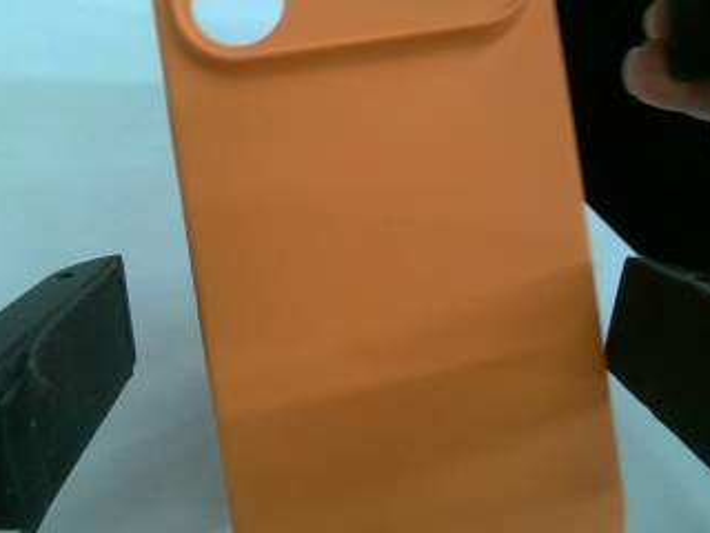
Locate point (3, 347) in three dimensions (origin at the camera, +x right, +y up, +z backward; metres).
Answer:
(-0.051, -0.012, -0.066)

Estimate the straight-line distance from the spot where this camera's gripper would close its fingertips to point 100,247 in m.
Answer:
0.104

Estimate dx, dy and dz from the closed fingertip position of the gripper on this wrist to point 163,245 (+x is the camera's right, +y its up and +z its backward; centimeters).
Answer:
(-7.4, 1.0, -6.5)

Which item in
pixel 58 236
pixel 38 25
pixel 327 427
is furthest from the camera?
pixel 38 25

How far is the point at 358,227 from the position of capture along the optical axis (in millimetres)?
75

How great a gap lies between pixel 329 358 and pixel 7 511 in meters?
0.053

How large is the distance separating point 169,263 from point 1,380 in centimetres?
11.3

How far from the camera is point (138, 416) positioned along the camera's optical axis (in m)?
0.138

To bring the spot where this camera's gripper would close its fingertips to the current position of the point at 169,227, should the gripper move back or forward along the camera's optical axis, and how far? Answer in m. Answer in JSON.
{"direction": "forward", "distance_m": 0.072}

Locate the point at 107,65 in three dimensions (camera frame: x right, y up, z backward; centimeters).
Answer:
(-11.7, 9.5, -21.9)

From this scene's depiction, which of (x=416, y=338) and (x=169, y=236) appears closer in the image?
(x=416, y=338)

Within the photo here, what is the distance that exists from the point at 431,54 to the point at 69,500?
133 mm

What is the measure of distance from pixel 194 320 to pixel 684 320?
13.8cm

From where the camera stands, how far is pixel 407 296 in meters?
0.080

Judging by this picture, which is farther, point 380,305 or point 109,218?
point 109,218

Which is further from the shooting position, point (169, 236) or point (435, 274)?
point (169, 236)

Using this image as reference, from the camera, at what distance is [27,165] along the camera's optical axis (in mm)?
167

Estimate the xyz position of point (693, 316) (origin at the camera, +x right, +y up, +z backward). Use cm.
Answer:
(6.2, -0.9, -9.4)

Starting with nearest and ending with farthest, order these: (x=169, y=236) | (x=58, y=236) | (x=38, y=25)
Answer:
(x=58, y=236) → (x=169, y=236) → (x=38, y=25)

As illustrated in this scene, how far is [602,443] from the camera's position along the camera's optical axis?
0.095 metres

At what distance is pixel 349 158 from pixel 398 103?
1.1 centimetres

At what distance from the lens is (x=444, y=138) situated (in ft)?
0.249

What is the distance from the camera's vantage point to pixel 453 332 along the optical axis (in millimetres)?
83

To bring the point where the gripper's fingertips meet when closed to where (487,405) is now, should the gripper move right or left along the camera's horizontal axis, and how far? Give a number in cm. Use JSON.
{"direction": "right", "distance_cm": 2.3}

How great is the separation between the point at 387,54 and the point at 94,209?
0.458 ft

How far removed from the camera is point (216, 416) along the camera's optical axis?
7.3 cm

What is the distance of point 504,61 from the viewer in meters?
0.077
